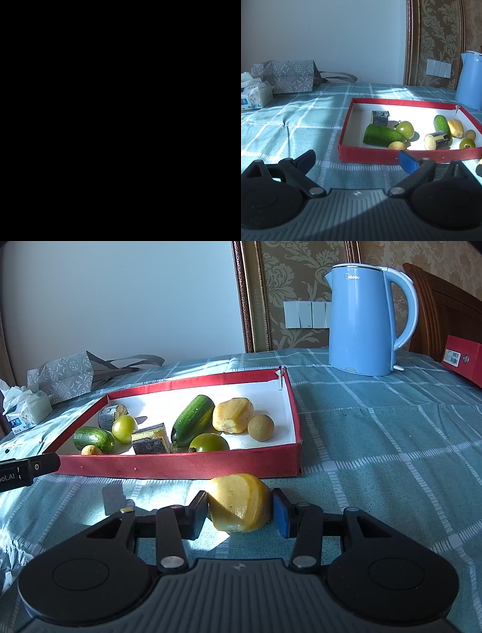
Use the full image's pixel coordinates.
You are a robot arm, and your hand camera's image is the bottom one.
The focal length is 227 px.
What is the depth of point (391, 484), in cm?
16.2
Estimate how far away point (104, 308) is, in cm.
63.0
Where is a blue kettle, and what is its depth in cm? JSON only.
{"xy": [361, 319], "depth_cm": 34.3}
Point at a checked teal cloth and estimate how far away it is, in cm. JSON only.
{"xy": [391, 452], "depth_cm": 19.5}
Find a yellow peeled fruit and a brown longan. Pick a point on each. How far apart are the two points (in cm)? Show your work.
Yellow peeled fruit: pixel (239, 502), depth ≈ 12.7 cm
Brown longan: pixel (260, 428), depth ≈ 22.3 cm
Difference in the image plane ≈ 5.2 cm
Depth difference = 22.3 − 12.7 = 9.6 cm
Total distance = √(difference in the image plane² + depth difference²) = √(5.2² + 9.6²) = 10.9 cm
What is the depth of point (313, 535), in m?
0.070
